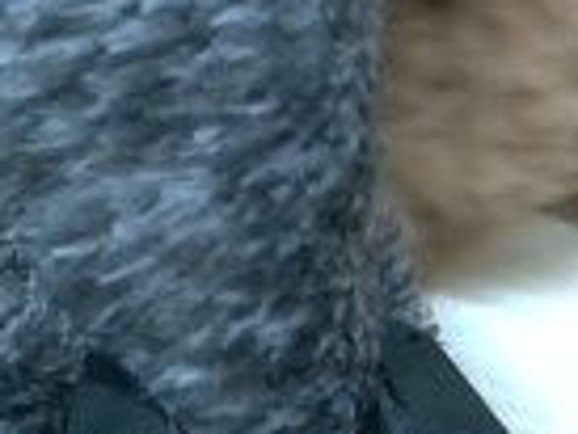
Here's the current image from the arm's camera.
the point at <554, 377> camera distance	7.8 inches
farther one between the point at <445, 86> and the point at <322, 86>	The point at <445, 86>
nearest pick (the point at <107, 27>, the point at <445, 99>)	The point at <107, 27>
